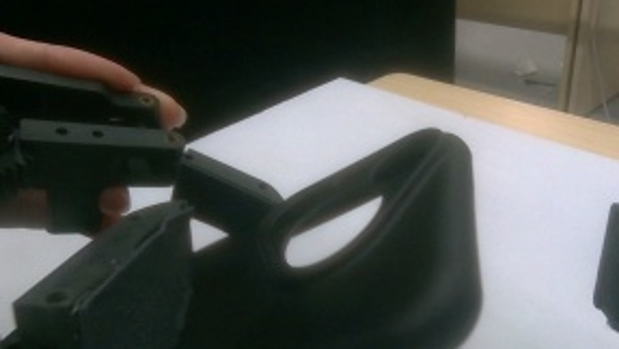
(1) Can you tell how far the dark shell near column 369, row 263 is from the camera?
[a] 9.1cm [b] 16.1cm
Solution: [a]
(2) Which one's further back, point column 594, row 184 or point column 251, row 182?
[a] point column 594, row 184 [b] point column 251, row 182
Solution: [a]
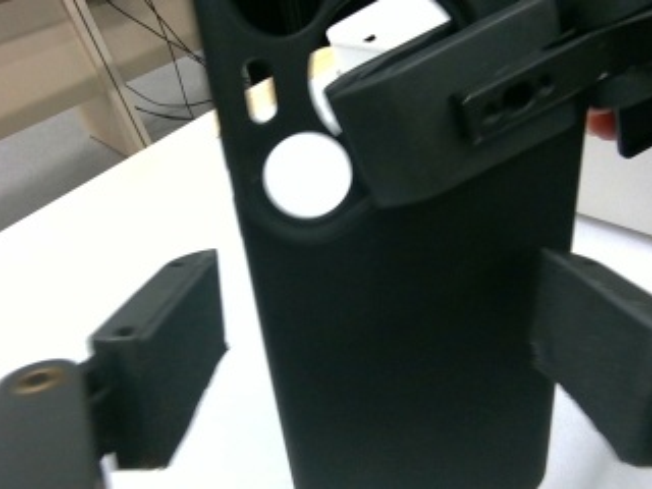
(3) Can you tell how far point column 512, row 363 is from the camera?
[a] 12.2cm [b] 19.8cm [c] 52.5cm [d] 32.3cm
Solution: [a]
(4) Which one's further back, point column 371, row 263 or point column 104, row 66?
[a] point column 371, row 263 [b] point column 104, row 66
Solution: [b]
